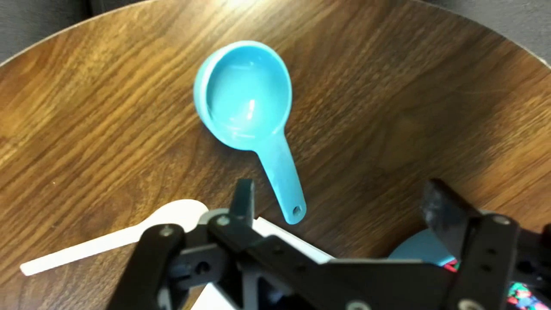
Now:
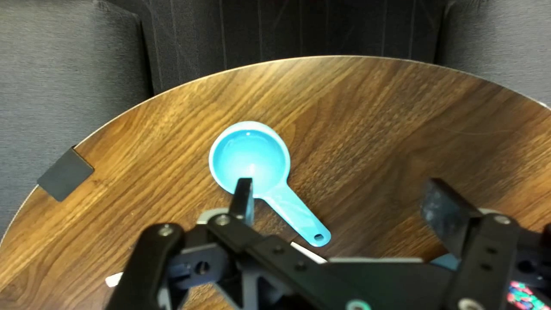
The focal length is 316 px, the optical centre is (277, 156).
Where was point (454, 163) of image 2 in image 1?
[445, 126]
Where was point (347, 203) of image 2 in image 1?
[324, 171]
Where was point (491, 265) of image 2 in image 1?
on the gripper
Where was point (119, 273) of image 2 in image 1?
[42, 259]
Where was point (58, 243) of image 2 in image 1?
out of view
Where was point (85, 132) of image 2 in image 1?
hidden
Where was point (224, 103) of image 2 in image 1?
[175, 39]
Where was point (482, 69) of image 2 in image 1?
hidden
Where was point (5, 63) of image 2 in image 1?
out of view
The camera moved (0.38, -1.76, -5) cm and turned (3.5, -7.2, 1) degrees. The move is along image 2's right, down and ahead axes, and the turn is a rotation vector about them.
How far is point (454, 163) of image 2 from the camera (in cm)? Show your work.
Same point in image 1: (445, 126)
Lens distortion: small
Corrected for the turn = (445, 126) rotated by (-3.5, 7.2, -1) degrees = (499, 140)
Shift in x = 499 - 454 = 45 px
Pixels from centre = 499 - 277 = 222 px
Depth = (focal length * move right - pixels from centre * move ahead) / shift = (316 * 0.38 - 222 * (-5)) / 45 = (120.08 - (-1110)) / 45 = 1230.08 / 45 = 27.3 cm
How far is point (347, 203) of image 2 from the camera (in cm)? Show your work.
Same point in image 1: (324, 171)
Lens distortion: small
Corrected for the turn = (324, 171) rotated by (-3.5, 7.2, -1) degrees = (366, 190)
Shift in x = 366 - 347 = 19 px
Pixels from centre = 366 - 277 = 89 px
Depth = (focal length * move right - pixels from centre * move ahead) / shift = (316 * 0.38 - 89 * (-5)) / 19 = (120.08 - (-445)) / 19 = 565.08 / 19 = 29.7 cm
